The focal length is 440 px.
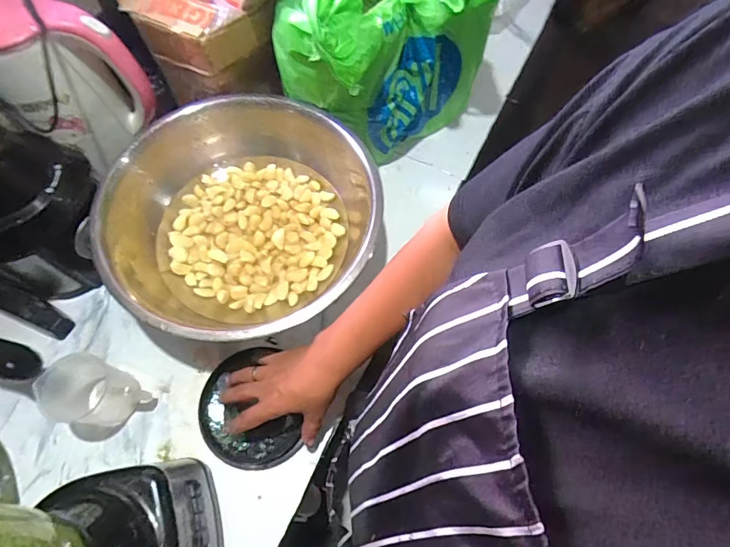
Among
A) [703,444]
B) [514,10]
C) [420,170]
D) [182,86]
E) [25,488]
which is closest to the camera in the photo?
[703,444]

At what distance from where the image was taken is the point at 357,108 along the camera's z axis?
1.961ft

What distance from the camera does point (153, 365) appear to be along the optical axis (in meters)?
0.591

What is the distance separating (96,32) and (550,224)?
0.574 metres

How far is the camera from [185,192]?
2.137 feet

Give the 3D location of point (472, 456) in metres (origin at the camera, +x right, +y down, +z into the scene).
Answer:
(0.048, 0.082, 0.196)

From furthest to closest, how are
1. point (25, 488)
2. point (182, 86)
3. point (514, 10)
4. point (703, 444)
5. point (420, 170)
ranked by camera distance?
point (514, 10)
point (420, 170)
point (182, 86)
point (25, 488)
point (703, 444)

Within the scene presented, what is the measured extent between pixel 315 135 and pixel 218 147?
0.144m

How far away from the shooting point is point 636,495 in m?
0.154

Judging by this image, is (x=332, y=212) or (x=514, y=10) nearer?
(x=332, y=212)

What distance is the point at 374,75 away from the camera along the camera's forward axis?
0.560 meters

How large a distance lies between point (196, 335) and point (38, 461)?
29.2cm

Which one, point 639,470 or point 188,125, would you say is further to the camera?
point 188,125

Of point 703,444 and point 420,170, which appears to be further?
point 420,170

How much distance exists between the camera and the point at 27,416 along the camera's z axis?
1.891 feet

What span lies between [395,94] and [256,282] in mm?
329

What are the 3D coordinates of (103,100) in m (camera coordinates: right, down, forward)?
(-0.347, -0.230, 0.580)

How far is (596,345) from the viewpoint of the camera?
0.181 m

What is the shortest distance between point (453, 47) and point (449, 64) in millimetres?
29

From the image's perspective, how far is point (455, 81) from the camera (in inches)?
26.57

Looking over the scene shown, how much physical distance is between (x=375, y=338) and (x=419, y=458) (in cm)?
22.1

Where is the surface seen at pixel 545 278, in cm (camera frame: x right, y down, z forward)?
(8.0, 0.2, 19.3)

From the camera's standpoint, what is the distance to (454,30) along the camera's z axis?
0.569 m
